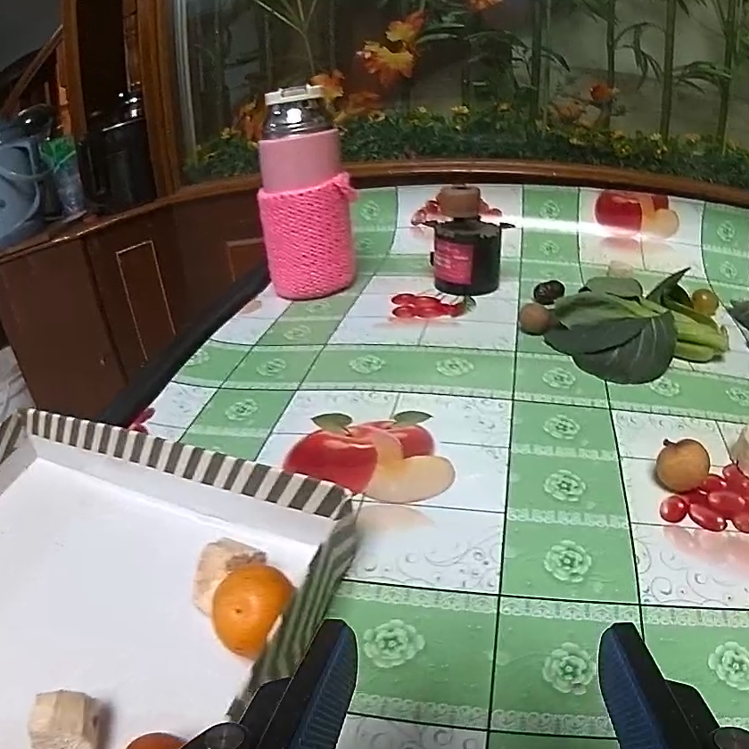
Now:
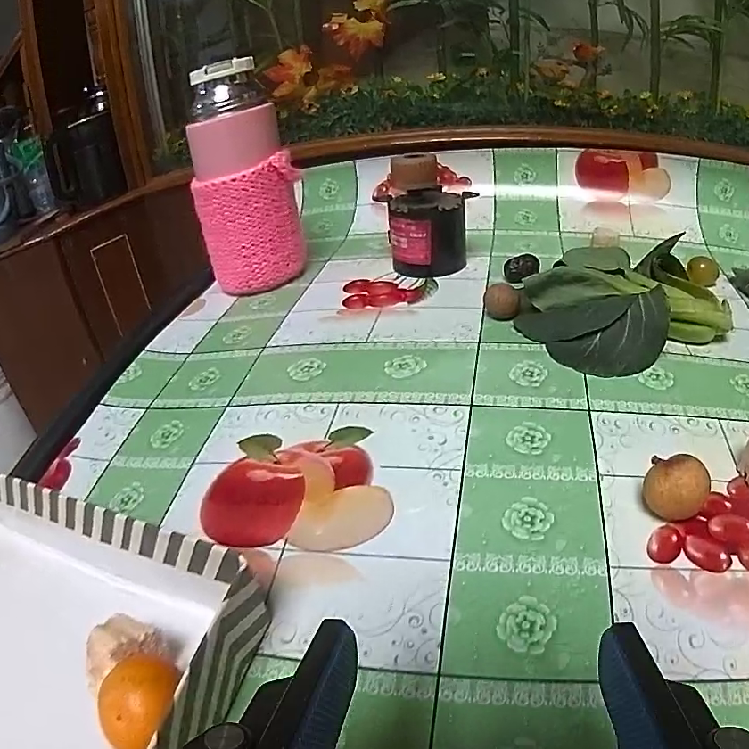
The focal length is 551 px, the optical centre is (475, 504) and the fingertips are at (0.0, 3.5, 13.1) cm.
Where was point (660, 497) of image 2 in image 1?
[670, 469]
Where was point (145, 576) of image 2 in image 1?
[244, 515]
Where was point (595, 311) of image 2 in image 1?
[614, 330]
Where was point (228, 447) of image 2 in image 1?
[302, 422]
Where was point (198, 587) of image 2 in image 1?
[298, 521]
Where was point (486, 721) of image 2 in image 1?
[539, 629]
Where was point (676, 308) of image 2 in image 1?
[682, 330]
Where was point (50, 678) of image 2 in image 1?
[145, 598]
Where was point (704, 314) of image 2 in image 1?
[706, 336]
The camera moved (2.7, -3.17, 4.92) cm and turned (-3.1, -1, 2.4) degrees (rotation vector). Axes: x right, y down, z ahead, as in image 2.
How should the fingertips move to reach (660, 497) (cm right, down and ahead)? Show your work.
Same point in image 1: (670, 469)
Lens distortion: small
With the camera's turn undone = (670, 469) rotated by (3.1, 1, -2.4) degrees = (680, 430)
Parallax in y = 430 − 497 = -67 px
Pixels from centre = 430 − 504 = -74 px
Depth = (focal length × move down − pixels from centre × move ahead) ÷ parallax = (551 × (-3.17) − (-74) × 4.92) ÷ (-67) = (-1746.67 − (-364.08)) ÷ (-67) = -1382.59 ÷ (-67) = 20.6 cm
Right of the camera ≈ 7.2 cm
Down from the camera ≈ -0.3 cm
From the fingertips = (right, down, depth) − fingertips = (7.2, -0.3, 20.6) − (0.0, 3.5, 13.1) = (7.2, -3.8, 7.5) cm
Would closing now pinch that exact spot? no
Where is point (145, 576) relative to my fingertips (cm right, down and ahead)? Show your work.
Same point in image 1: (244, 515)
Lens distortion: too large to triangulate
Depth by eye ≈ 18.1 cm
Right of the camera ≈ -12.5 cm
Down from the camera ≈ 2.7 cm
From the fingertips = (right, down, depth) − fingertips = (-12.5, 2.7, 18.1) − (0.0, 3.5, 13.1) = (-12.5, -0.8, 5.0) cm
Would closing now pinch that exact spot? no
